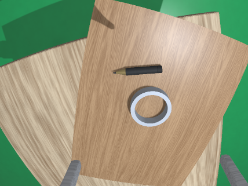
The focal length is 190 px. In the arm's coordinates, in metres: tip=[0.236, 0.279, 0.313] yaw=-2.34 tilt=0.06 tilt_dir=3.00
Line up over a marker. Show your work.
Marker: pixel (140, 70)
Where the gripper would land: (135, 54)
Gap right in the image ≈ 0.009 m
Gap up in the image ≈ -0.031 m
Image right, in the arm's axes = (cos(yaw), sin(yaw)) = (cos(-2.34), sin(-2.34)) = (-0.696, -0.718)
Image up, in the arm's axes = (-sin(yaw), cos(yaw)) = (0.718, -0.696)
Move = gap right × image right + gap up × image up = 0.009 × (-0.696, -0.718) + (-0.031) × (0.718, -0.696) = (-0.029, 0.015) m
Goal = tip + move = (0.236, 0.279) + (-0.029, 0.015) = (0.207, 0.294) m
Distance to move = √((-0.029)² + 0.015²) = 0.033 m
Lined up to begin with (within 0.02 m)? 0.033 ≥ 0.02, so no
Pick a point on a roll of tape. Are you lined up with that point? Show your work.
Roll of tape: pixel (154, 119)
Where the gripper would land: (135, 54)
Gap right in the image ≈ 0.043 m
Gap up in the image ≈ -0.159 m
Image right, in the arm's axes = (cos(yaw), sin(yaw)) = (cos(-2.34), sin(-2.34)) = (-0.696, -0.718)
Image up, in the arm's axes = (-sin(yaw), cos(yaw)) = (0.718, -0.696)
Move = gap right × image right + gap up × image up = 0.043 × (-0.696, -0.718) + (-0.159) × (0.718, -0.696) = (-0.144, 0.080) m
Goal = tip + move = (0.236, 0.279) + (-0.144, 0.080) = (0.092, 0.359) m
Distance to move = √((-0.144)² + 0.080²) = 0.165 m
Lined up (within 0.02 m)? 0.165 ≥ 0.02, so no
